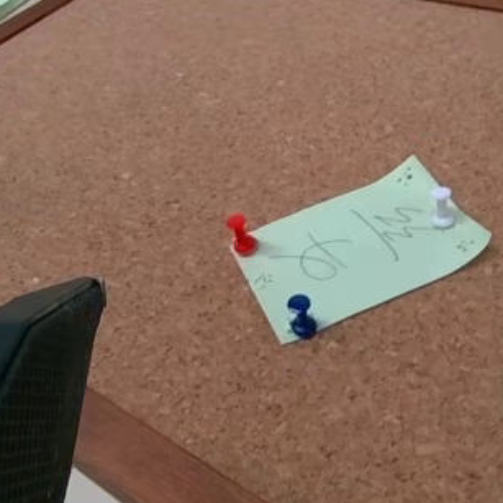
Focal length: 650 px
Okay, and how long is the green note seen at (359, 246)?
72mm.

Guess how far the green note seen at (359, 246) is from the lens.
213mm.

